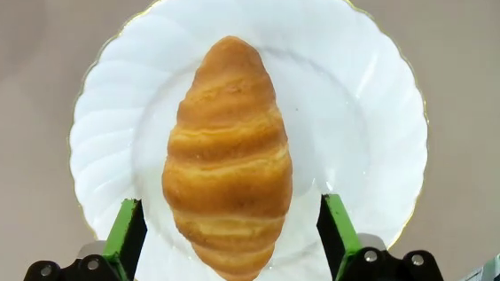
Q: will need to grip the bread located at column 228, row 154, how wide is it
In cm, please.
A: Around 6.4 cm
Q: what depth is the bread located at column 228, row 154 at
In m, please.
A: Around 0.145 m
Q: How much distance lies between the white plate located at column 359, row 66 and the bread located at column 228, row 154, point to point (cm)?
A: Around 8.7 cm
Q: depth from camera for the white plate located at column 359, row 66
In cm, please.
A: Around 16.2 cm
